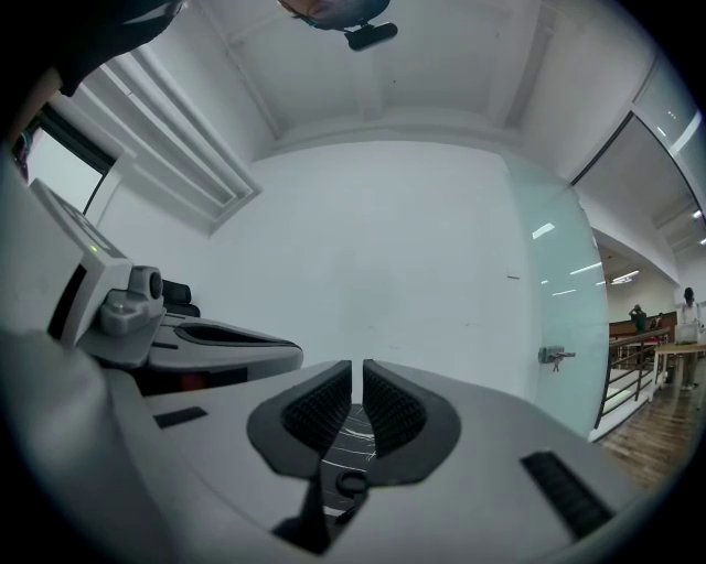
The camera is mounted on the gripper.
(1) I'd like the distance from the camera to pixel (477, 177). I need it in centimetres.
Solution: about 89.1 cm
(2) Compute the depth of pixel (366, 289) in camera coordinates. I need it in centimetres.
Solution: about 83.8 cm
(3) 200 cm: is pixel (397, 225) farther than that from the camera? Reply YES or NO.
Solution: NO
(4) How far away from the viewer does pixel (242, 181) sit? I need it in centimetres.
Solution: about 108.1 cm
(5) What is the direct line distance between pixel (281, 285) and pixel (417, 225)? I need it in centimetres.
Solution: about 85.0 cm
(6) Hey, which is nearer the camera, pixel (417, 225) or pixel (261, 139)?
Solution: pixel (417, 225)
